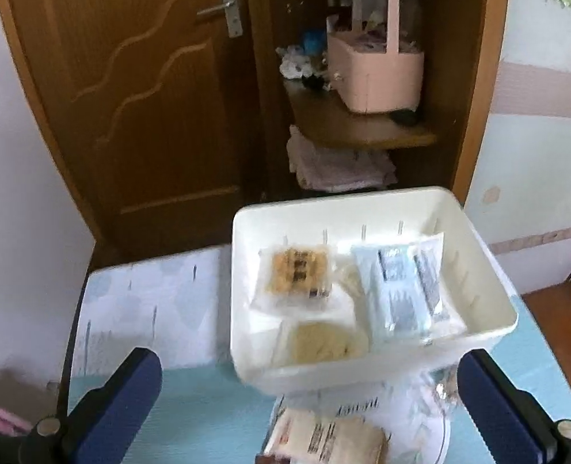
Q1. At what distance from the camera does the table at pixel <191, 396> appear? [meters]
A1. 0.386 m or so.

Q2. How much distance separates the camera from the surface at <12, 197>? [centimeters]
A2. The surface at <12, 197> sits about 91.2 cm away.

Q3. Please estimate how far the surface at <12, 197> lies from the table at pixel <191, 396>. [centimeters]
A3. approx 100.0 cm

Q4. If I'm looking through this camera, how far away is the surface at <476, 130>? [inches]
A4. It's about 23.5 in away.

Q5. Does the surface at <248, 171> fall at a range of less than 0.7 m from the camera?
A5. no

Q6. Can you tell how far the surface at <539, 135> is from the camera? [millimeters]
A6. 636 mm from the camera.

